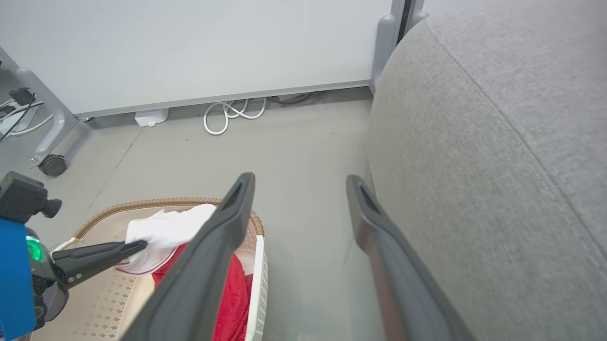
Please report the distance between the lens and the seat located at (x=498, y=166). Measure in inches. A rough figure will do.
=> 6 in.
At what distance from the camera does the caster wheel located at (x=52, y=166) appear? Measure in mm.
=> 642 mm.
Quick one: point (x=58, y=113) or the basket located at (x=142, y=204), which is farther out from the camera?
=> Point (x=58, y=113).
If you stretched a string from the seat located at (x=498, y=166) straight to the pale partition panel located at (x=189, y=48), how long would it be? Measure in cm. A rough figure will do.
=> 67 cm.
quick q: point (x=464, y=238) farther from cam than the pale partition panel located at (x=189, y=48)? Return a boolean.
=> False
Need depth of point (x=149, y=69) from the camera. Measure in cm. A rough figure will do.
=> 62 cm.
